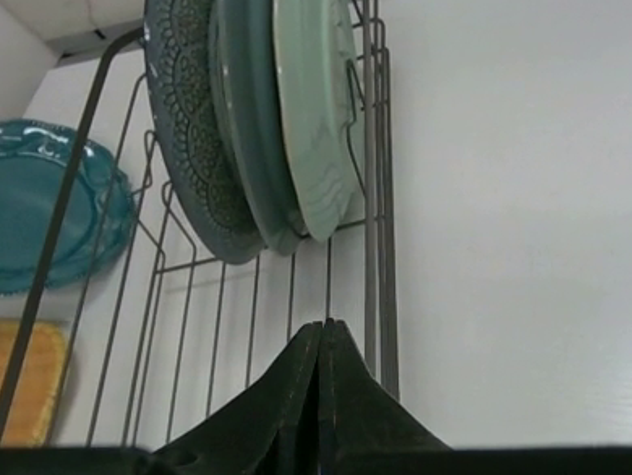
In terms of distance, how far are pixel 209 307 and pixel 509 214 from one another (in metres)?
0.24

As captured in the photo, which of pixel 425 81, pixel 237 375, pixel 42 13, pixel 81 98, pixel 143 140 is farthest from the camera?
pixel 42 13

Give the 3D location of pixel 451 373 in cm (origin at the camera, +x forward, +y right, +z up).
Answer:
(38.5, 8.3, -8.3)

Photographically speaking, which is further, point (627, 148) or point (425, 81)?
point (425, 81)

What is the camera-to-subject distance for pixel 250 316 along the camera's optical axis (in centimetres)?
48.0

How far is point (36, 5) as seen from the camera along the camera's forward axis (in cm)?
83.5

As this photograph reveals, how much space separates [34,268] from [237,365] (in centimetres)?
22.5

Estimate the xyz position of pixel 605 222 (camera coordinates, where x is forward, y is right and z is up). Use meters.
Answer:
(0.387, 0.179, 0.009)

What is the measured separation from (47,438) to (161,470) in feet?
1.77

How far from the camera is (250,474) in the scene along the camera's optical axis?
0.07 m

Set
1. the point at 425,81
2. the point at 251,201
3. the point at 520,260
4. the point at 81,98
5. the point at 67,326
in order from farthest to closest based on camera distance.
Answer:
1. the point at 81,98
2. the point at 67,326
3. the point at 425,81
4. the point at 520,260
5. the point at 251,201

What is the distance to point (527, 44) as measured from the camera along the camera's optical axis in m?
0.49

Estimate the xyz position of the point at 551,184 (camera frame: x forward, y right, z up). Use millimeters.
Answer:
(419, 157, 35)

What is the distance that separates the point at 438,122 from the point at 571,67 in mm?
104

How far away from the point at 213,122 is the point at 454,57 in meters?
0.25

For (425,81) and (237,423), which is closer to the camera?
(237,423)

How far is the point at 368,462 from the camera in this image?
0.109 ft

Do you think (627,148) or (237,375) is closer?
(627,148)

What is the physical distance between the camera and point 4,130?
598 millimetres

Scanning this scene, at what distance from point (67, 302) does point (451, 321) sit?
0.37m

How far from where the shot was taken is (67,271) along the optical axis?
570 millimetres

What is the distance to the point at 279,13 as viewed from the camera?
0.33 meters

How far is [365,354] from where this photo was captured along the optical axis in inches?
16.52
